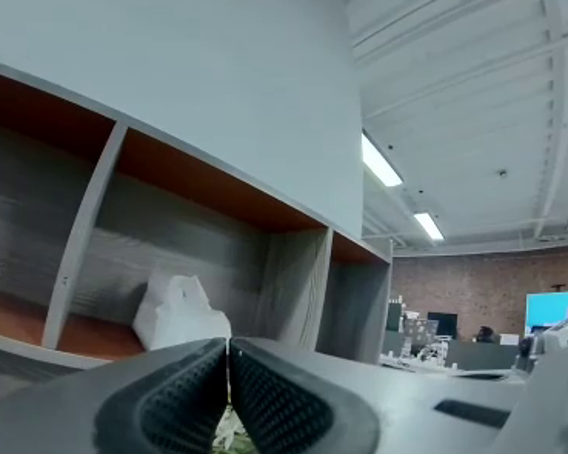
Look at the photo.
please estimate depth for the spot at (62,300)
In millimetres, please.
117
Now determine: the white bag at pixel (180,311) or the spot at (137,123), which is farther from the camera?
white bag at pixel (180,311)
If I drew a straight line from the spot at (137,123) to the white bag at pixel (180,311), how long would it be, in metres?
0.19
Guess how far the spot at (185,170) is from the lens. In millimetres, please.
240
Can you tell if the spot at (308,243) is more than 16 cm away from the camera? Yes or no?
Yes
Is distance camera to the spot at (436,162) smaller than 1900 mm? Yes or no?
No
